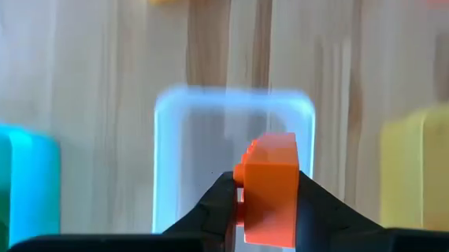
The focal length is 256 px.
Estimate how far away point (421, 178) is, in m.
0.266
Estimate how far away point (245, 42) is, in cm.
27.3
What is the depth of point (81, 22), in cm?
26.4
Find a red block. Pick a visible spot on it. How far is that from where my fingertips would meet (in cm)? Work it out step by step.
Where the fingertips would meet: pixel (263, 185), depth ≈ 11.0 cm
Red block: pixel (269, 185), depth ≈ 8.8 cm
Ahead = object depth - fingertip depth = 8.8 - 11.0 = -2.2 cm
Right of the fingertips ≈ 0.0 cm
Down from the fingertips ≈ -0.4 cm
Distance = √(ahead² + right² + down²) = √((-2.2)² + 0.0² + (-0.4)²) = 2.2 cm
